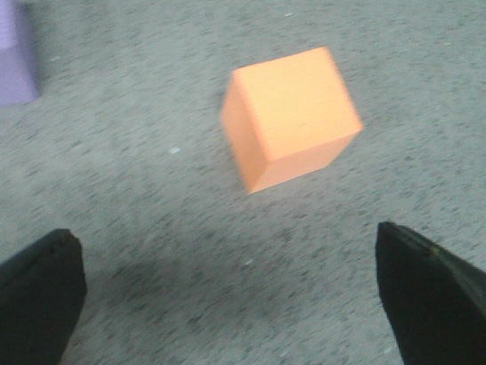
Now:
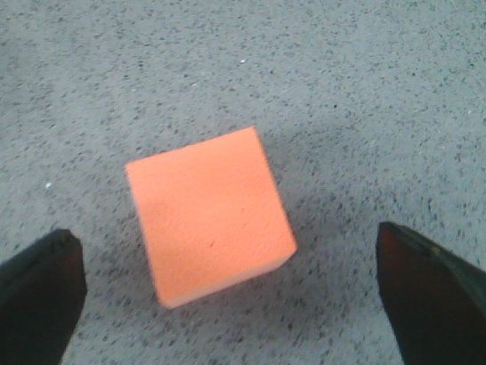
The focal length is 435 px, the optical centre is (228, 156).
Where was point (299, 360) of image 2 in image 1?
[347, 230]
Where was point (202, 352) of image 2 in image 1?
[275, 225]
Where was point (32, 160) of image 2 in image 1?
[130, 84]
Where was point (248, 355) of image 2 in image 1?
[309, 227]
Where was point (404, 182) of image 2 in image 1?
[417, 107]
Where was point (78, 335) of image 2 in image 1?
[181, 211]
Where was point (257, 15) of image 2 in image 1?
out of view
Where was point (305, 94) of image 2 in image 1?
[339, 41]
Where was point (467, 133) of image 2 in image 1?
[462, 73]
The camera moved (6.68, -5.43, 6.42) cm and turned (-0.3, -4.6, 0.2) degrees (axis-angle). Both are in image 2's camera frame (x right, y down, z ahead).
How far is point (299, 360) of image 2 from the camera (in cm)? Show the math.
In image 1: (347, 230)
Lens distortion: small
Without the rotation = (347, 230) rotated by (0.3, 4.6, -0.2) degrees = (386, 229)
Shift in y = 229 - 360 = -131 px
Pixels from centre = 229 - 156 = 73 px
Depth = (focal length × move down - pixels from centre × move ahead) / shift = (435 × (-5.43) - 73 × 6.42) / (-131) = (-2362.05 - 468.66) / (-131) = -2830.71 / (-131) = 21.6 cm
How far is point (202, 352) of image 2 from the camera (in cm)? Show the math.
In image 1: (275, 225)
Lens distortion: small
Without the rotation = (275, 225) rotated by (0.3, 4.6, -0.2) degrees = (311, 223)
Shift in y = 223 - 352 = -129 px
Pixels from centre = 223 - 156 = 67 px
Depth = (focal length × move down - pixels from centre × move ahead) / shift = (435 × (-5.43) - 67 × 6.42) / (-129) = (-2362.05 - 430.14) / (-129) = -2792.19 / (-129) = 21.6 cm
